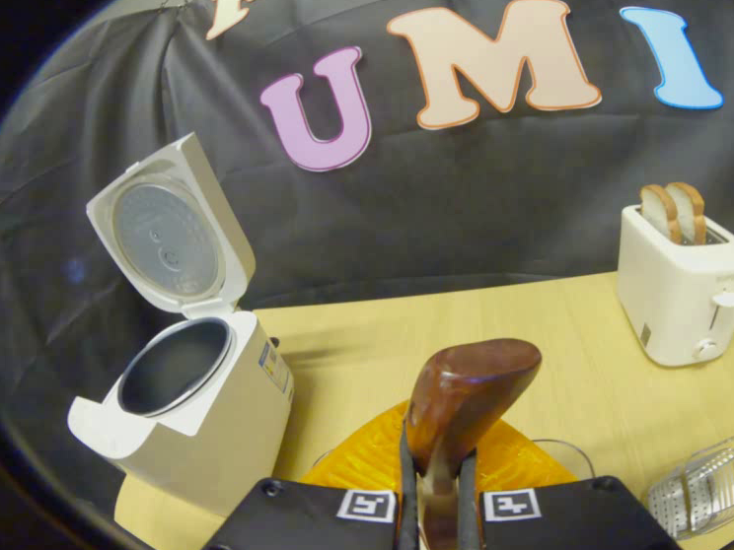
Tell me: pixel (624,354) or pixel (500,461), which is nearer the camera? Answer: pixel (500,461)
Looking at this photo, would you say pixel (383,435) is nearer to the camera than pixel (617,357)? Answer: Yes
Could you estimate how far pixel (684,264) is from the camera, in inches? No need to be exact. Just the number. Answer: 7
